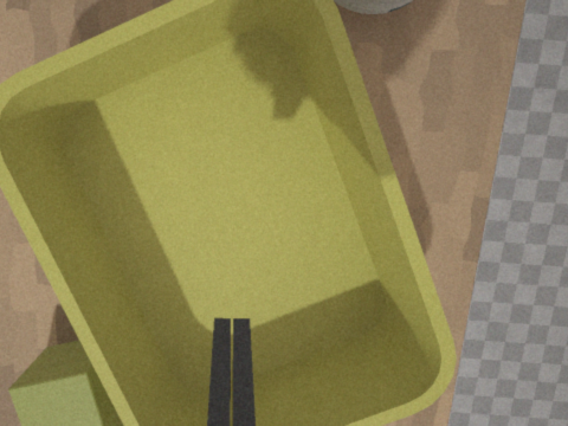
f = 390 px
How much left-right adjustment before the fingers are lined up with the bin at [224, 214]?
0.5 centimetres to the left
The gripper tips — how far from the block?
13.7 centimetres
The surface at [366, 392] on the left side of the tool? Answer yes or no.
no
